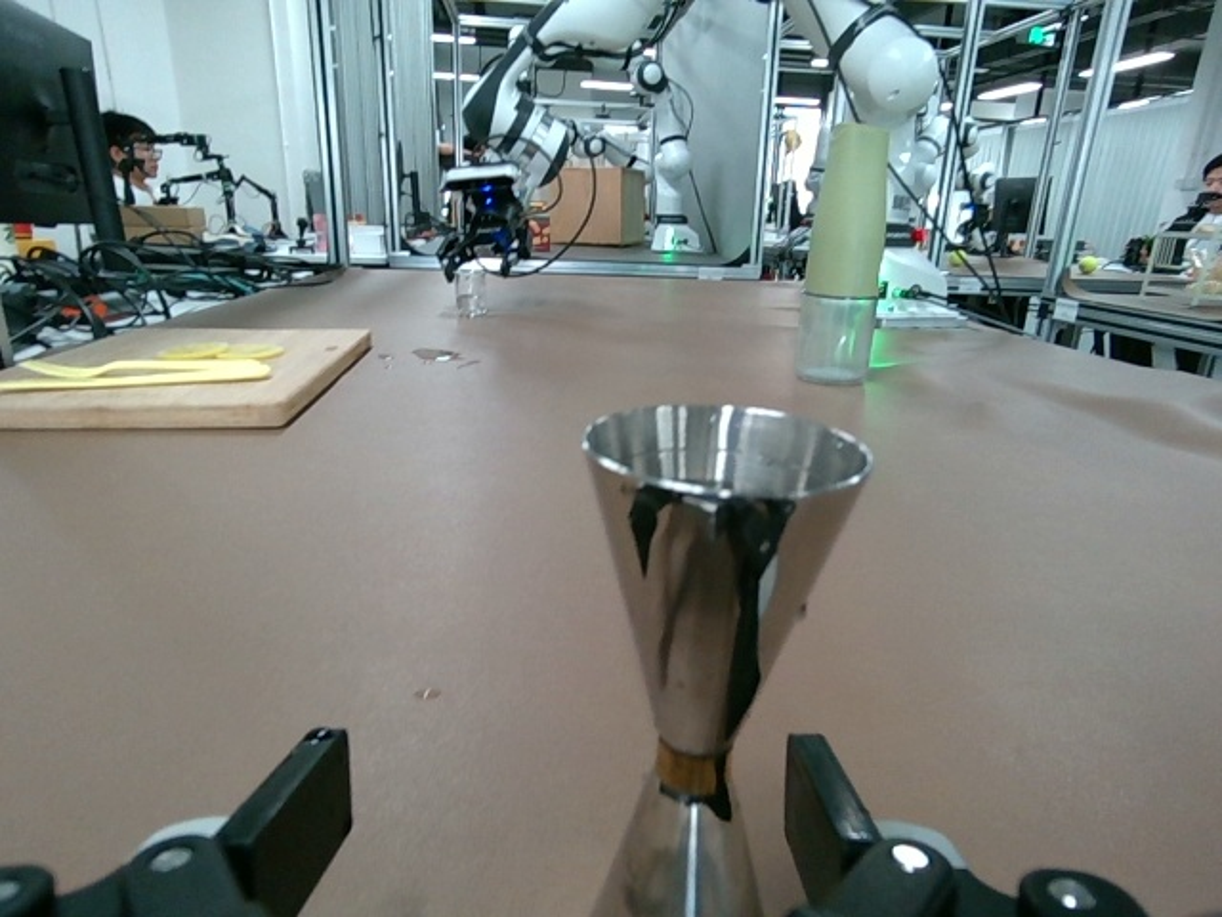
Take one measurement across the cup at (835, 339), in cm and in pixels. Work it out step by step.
Real span ~ 7.0 cm
Opposite edges: (798, 336), (872, 343)
Span in the image = sqrt((872 - 798)**2 + (343 - 336)**2) = 74 px
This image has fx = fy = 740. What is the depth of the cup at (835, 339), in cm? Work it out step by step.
Depth = focal length * real span / span in the image = 740 * 7.0 / 74 = 70.0 cm
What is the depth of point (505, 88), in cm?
111.0
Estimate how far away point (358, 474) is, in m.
0.433
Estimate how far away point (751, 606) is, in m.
0.103
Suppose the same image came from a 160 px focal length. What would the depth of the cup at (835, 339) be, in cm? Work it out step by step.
Depth = focal length * real span / span in the image = 160 * 7.0 / 74 = 15.1 cm
